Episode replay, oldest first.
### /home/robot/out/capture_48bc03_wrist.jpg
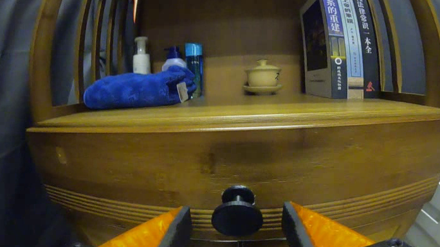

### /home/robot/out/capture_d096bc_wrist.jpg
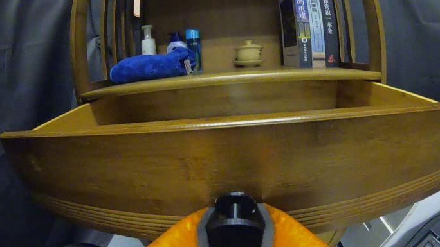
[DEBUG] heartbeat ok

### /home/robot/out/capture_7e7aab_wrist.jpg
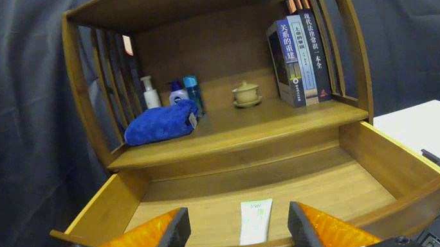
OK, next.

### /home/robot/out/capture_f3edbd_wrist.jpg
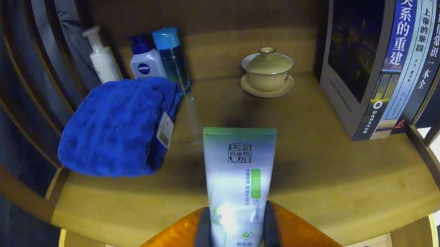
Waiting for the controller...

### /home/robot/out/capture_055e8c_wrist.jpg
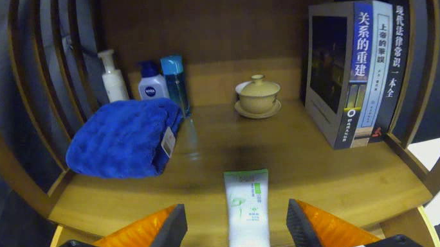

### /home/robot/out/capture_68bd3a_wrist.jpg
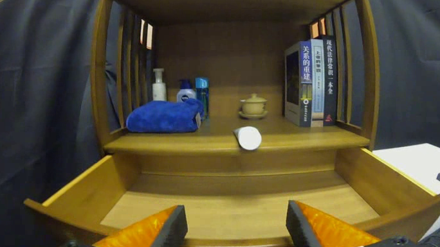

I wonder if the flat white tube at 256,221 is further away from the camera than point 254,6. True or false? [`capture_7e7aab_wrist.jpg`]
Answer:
False.
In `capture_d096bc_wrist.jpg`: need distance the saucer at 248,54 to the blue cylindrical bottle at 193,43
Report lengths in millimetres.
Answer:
The blue cylindrical bottle at 193,43 lies at a distance from the saucer at 248,54 of about 182 millimeters.
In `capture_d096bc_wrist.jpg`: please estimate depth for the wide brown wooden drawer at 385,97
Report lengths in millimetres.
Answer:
From the lens, the wide brown wooden drawer at 385,97 is about 270 millimeters away.
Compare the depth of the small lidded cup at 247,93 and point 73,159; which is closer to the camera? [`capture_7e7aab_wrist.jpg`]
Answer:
Comparing how far the small lidded cup at 247,93 and point 73,159 are from the camera, the nearer is the small lidded cup at 247,93.
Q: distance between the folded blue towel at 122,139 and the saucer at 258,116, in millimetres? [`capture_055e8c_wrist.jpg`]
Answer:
Between the folded blue towel at 122,139 and the saucer at 258,116, the distance is 268 millimeters.
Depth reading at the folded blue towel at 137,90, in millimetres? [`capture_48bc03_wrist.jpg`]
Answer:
The camera sees the folded blue towel at 137,90 at a depth of 327 millimeters.
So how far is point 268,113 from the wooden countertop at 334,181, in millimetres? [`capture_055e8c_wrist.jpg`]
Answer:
The 3D distance between point 268,113 and the wooden countertop at 334,181 comes to 217 millimeters.
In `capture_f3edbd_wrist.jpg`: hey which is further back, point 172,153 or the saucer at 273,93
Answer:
Of point 172,153 and the saucer at 273,93, the more distant from the viewpoint is the saucer at 273,93.
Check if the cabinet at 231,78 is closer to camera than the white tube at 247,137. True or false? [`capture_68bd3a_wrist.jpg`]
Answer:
False.
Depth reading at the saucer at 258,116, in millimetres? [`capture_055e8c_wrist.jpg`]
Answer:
The saucer at 258,116 lies at roughly 430 millimeters from the camera.
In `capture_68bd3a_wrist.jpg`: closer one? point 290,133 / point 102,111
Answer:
Of point 290,133 and point 102,111, the one in front from the camera's view is point 102,111.
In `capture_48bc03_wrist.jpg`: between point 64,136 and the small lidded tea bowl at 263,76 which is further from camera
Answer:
Looking at point 64,136 and the small lidded tea bowl at 263,76, the one further back is the small lidded tea bowl at 263,76.
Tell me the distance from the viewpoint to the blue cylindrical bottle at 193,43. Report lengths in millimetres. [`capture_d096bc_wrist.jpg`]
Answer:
The depth of the blue cylindrical bottle at 193,43 is 621 millimeters.
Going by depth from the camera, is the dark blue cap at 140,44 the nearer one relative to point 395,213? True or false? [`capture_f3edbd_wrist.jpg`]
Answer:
False.
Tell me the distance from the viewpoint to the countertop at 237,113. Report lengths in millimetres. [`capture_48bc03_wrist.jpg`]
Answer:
The distance from the camera to the countertop at 237,113 comes out to 212 millimeters.
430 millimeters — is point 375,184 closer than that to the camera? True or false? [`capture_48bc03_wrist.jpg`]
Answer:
True.
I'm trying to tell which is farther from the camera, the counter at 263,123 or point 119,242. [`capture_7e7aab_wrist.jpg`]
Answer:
Of the two, the counter at 263,123 and point 119,242, the farther is the counter at 263,123.
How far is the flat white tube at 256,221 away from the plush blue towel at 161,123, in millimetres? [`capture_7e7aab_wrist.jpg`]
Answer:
The Euclidean distance from the flat white tube at 256,221 to the plush blue towel at 161,123 measures 342 millimeters.
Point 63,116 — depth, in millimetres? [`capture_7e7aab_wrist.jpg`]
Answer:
The distance from the camera to point 63,116 comes out to 917 millimeters.
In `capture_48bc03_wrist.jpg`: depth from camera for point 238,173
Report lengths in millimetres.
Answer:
As far as I can tell, point 238,173 is 205 millimeters from the camera.
